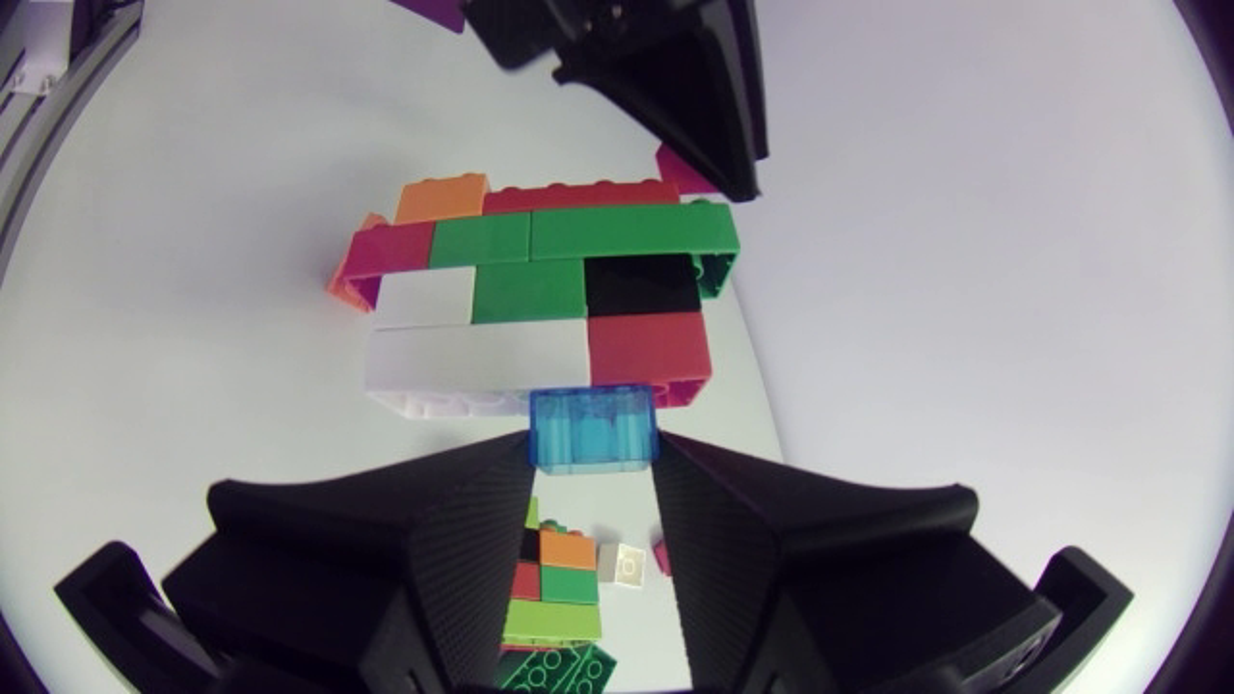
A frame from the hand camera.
What is the true 3D distance from the translucent blue brick at (592, 423) to the orange brick at (567, 550)?
Answer: 0.136 m
For my lab report, what is the width of the translucent blue brick at (592, 423)?
Answer: 0.021 m
wondering how long the translucent blue brick at (592, 423) is
Answer: 0.030 m
